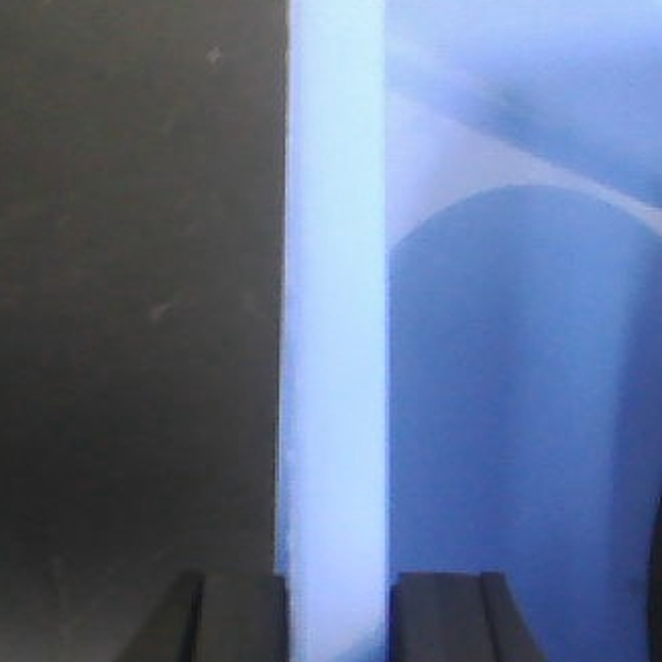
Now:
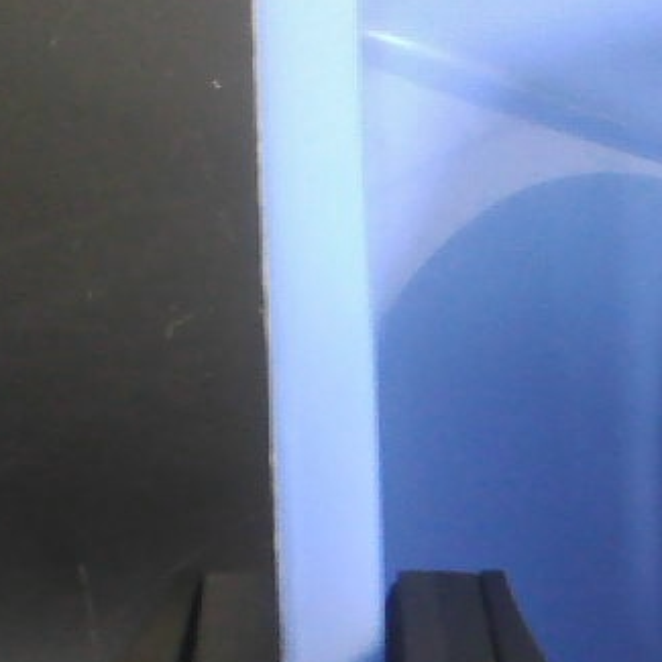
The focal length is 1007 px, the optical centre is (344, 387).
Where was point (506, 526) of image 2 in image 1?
[481, 520]
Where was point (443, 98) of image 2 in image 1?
[445, 113]
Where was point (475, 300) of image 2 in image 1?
[464, 306]
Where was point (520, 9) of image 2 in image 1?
[526, 35]
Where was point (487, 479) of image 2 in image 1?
[466, 476]
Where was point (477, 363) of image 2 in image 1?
[462, 366]
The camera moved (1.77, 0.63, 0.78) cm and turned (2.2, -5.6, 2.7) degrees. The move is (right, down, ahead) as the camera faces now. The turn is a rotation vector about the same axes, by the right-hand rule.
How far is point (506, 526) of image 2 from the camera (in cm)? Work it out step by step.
Same point in image 1: (481, 520)
Lens distortion: small
Corrected for the turn = (481, 520) rotated by (-2.2, 5.6, -2.7) degrees = (591, 553)
Disparity in x = 591 - 506 = 85 px
Pixels from centre = 591 - 344 = 247 px
Depth = (focal length × move right - pixels from centre × move ahead) / disparity = (1007 × 1.77 - 247 × 0.78) / 85 = (1782.39 - 192.66) / 85 = 1589.73 / 85 = 18.7 cm
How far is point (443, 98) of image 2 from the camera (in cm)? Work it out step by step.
Same point in image 1: (445, 113)
Lens distortion: small
Corrected for the turn = (445, 113) rotated by (-2.2, 5.6, -2.7) degrees = (532, 144)
Disparity in x = 532 - 443 = 89 px
Pixels from centre = 532 - 344 = 188 px
Depth = (focal length × move right - pixels from centre × move ahead) / disparity = (1007 × 1.77 - 188 × 0.78) / 89 = (1782.39 - 146.64) / 89 = 1635.75 / 89 = 18.4 cm
